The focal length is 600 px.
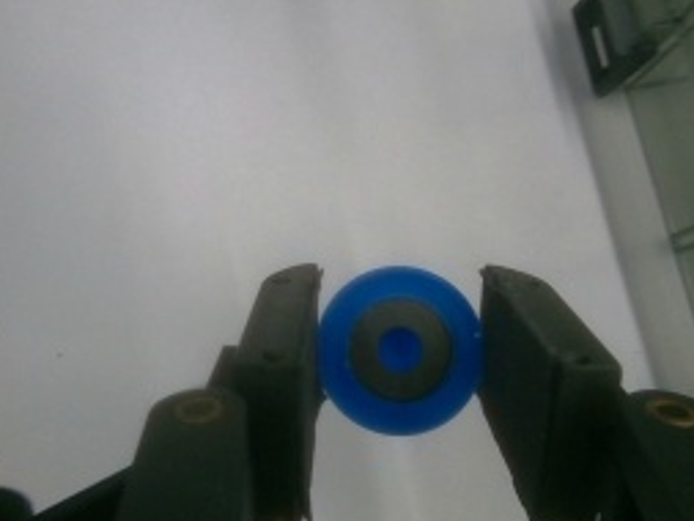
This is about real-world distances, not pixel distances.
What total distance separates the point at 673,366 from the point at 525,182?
0.063 m

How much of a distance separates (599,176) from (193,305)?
116mm

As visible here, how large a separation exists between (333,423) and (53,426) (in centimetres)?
6.9

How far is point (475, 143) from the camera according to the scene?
0.541ft

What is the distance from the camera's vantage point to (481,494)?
0.149 metres

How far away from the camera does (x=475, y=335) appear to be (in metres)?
0.087

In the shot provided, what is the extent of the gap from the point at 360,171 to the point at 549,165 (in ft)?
0.173

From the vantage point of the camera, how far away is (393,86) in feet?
0.544

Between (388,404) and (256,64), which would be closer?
(388,404)

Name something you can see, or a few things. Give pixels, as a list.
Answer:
- small blue ring (399, 349)

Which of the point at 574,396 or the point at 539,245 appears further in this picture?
the point at 539,245

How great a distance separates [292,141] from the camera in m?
0.161

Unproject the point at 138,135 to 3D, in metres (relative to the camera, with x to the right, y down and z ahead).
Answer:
(-0.056, -0.033, 0.159)

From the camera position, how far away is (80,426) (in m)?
0.145

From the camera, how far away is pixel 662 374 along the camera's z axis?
158 millimetres

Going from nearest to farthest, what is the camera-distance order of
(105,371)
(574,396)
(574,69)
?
1. (574,396)
2. (105,371)
3. (574,69)

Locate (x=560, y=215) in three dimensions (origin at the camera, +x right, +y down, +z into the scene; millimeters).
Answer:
(58, -12, 163)

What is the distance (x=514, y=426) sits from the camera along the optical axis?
0.259 feet
